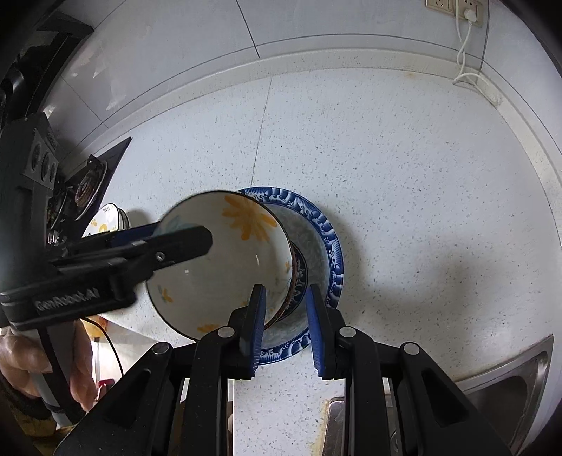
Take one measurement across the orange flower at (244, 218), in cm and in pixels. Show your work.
True size ≈ 4.3 cm
Edges: (225, 201), (268, 238)
Apparent size = √((268 - 225)² + (238 - 201)²) = 57 px
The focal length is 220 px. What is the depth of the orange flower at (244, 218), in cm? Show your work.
Depth = focal length × true size / apparent size = 220 × 4.3 / 57 = 16.6 cm
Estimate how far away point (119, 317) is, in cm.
25.1
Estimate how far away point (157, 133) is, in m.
0.42
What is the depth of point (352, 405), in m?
0.05
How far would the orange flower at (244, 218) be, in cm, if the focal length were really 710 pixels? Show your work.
Depth = focal length × true size / apparent size = 710 × 4.3 / 57 = 53.6 cm
